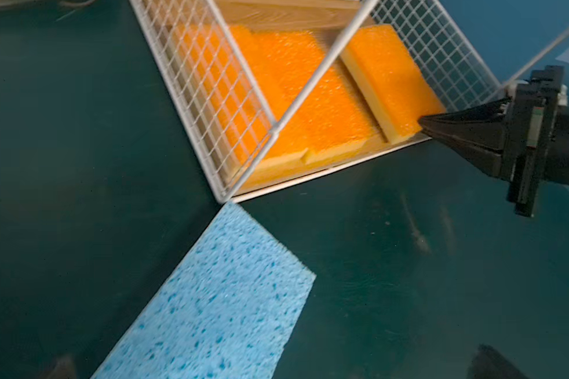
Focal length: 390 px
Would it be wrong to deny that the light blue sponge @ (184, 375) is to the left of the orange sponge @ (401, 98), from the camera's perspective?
yes
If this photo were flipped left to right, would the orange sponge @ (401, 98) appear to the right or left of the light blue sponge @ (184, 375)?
left
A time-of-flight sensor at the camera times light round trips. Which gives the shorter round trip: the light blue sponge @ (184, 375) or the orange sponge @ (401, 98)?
the light blue sponge
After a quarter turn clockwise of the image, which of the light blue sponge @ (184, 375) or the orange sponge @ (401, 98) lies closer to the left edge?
the light blue sponge
